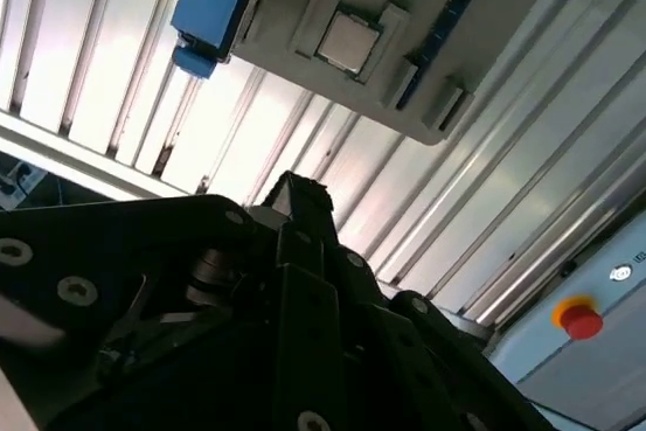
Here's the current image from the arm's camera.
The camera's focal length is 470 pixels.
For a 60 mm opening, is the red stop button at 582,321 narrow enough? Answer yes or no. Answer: Yes
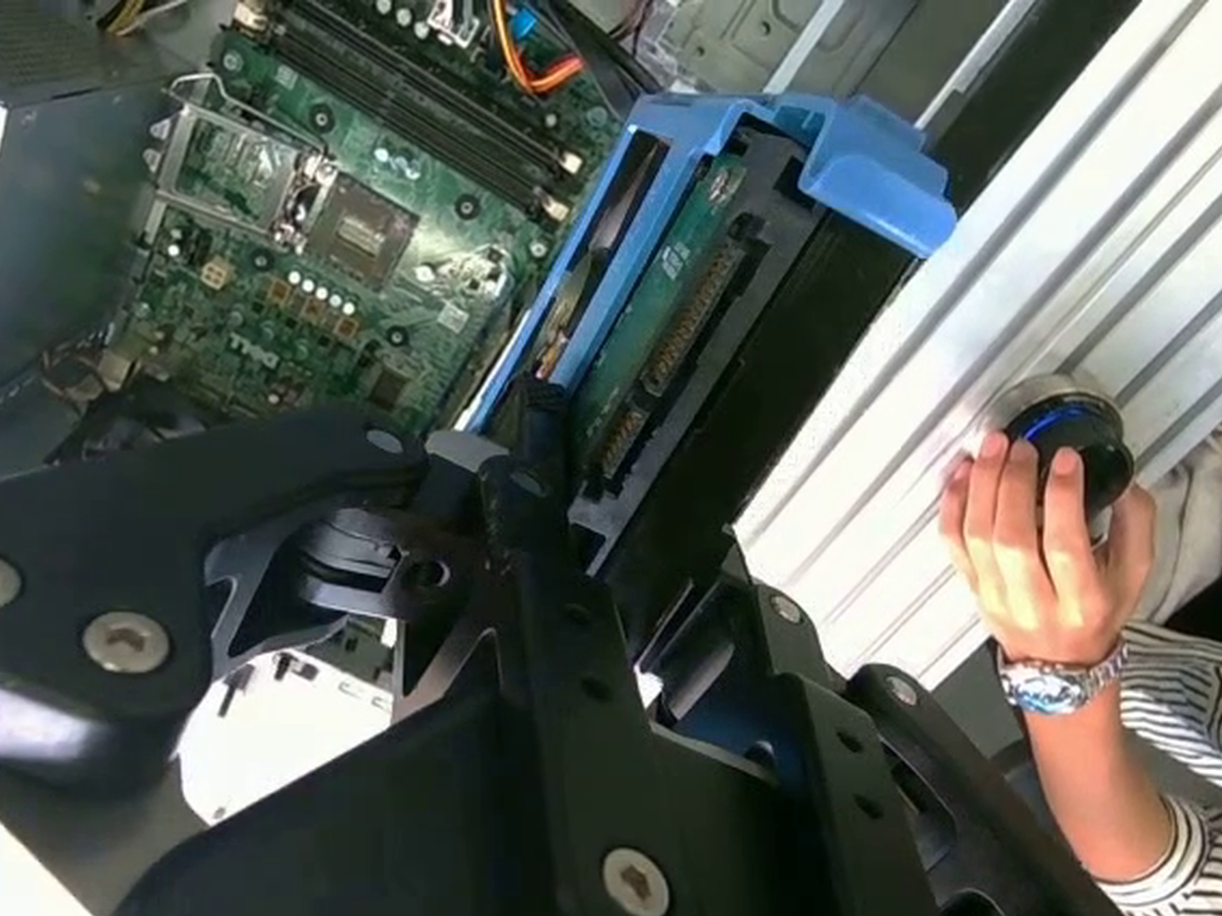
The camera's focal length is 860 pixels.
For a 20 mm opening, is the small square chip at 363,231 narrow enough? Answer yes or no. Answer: No
